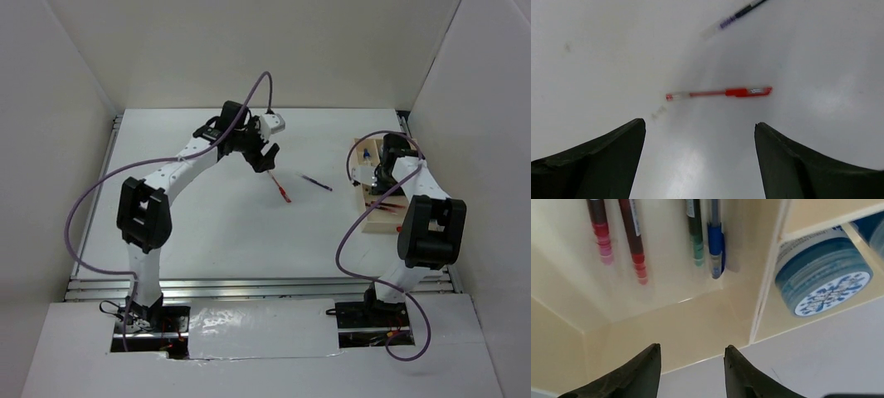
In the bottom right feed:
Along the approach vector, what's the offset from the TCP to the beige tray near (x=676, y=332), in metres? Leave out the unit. 0.075
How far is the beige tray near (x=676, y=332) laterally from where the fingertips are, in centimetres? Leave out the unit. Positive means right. -2.0
